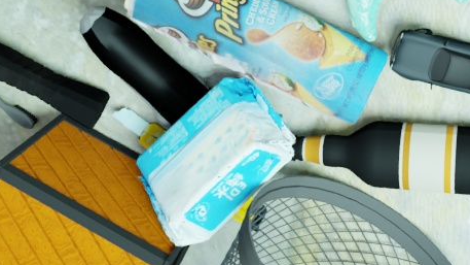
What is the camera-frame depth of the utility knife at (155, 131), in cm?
91.0
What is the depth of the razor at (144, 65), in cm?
84.9
